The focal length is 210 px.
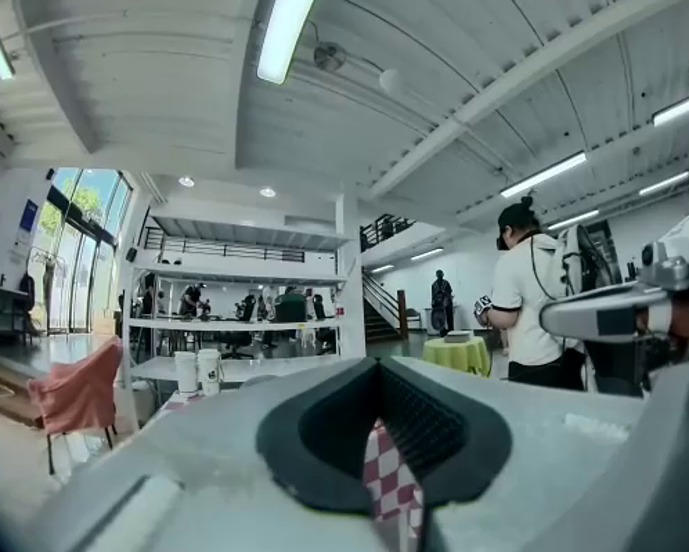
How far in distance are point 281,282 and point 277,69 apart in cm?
186.0

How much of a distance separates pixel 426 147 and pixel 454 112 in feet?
1.477

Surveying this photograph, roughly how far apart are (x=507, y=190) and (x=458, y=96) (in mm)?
1423

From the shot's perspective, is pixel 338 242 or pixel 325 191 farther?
pixel 325 191

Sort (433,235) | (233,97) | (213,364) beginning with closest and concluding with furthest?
(213,364) < (233,97) < (433,235)

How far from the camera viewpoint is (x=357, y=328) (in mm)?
2235

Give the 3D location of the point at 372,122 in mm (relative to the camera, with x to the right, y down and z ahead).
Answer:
(242, -1481, 1683)

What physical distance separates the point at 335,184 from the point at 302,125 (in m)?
0.974

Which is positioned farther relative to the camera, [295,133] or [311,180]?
[311,180]

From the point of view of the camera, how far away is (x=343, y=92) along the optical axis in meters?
1.359

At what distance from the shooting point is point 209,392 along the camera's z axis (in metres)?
0.719

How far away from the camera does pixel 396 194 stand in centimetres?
301.5

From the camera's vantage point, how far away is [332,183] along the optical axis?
8.551 feet

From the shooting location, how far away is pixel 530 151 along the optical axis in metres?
1.710

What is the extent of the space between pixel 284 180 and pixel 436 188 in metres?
2.201

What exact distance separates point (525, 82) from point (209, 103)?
2.668 metres

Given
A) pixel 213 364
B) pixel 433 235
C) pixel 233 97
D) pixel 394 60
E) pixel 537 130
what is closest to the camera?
pixel 213 364

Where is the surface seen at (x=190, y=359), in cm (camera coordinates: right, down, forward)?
(-60.3, 33.2, 71.9)

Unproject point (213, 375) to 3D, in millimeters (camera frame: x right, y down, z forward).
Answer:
(-517, 397, 742)

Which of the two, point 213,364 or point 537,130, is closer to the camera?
point 213,364

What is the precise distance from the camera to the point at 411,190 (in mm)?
2887

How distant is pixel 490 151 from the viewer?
187.4 cm

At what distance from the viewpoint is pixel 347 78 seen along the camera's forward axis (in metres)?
1.227
